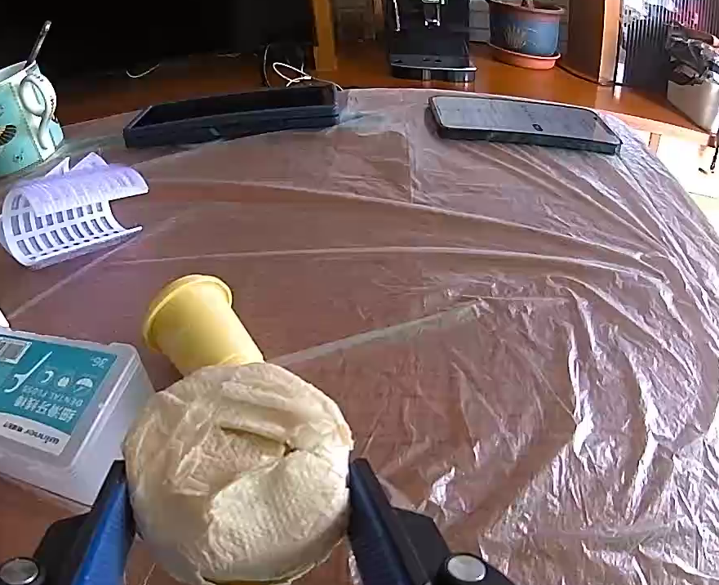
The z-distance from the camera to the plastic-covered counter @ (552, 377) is 18.3 cm.
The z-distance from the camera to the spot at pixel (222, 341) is 16.2 cm.
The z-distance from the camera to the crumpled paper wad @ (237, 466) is 9.8 cm.
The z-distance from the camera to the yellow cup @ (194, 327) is 16.4 cm.
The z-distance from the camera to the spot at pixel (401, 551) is 8.1 cm.
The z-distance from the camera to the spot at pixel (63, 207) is 19.6 cm.
